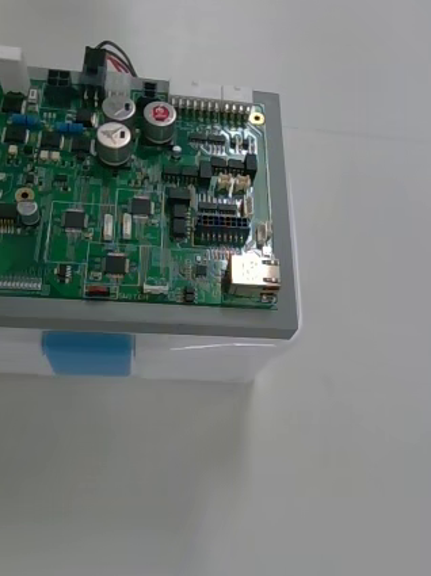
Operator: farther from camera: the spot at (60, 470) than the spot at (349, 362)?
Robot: Nope.
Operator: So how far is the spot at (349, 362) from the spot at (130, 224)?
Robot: Around 22.2 centimeters.
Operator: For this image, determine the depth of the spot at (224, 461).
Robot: Around 36.8 centimeters.
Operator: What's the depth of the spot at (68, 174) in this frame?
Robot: Around 28.8 centimeters.
